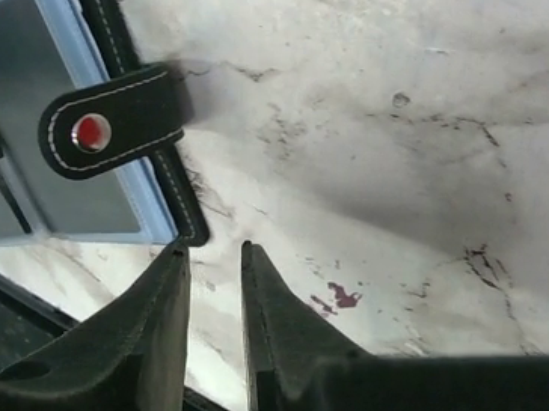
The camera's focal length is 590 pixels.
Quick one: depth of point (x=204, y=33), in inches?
6.1 inches.
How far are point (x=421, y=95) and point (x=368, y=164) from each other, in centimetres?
2.4 centimetres.
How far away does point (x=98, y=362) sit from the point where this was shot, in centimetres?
7.6 centimetres.
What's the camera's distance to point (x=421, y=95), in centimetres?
13.3 centimetres.
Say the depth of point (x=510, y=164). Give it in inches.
5.2 inches.
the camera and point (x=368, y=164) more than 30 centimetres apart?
Nope.
